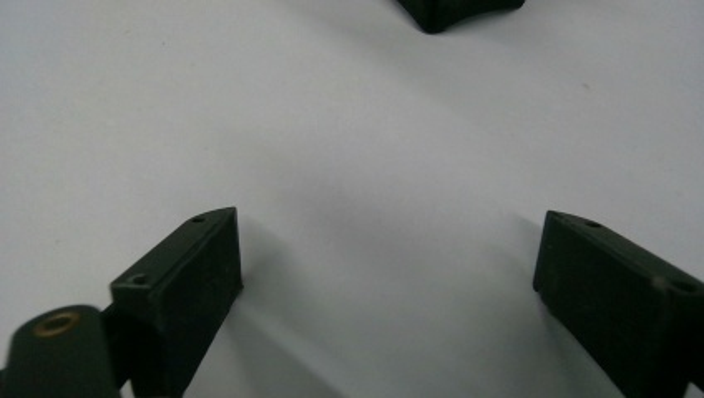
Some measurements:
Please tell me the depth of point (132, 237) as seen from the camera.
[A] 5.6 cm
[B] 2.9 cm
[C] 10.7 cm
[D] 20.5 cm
[C] 10.7 cm
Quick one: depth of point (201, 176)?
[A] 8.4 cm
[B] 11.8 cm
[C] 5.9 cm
[B] 11.8 cm
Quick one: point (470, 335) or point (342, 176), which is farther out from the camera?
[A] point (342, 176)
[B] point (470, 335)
[A] point (342, 176)
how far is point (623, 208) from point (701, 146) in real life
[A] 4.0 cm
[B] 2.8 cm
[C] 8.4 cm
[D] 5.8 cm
[A] 4.0 cm
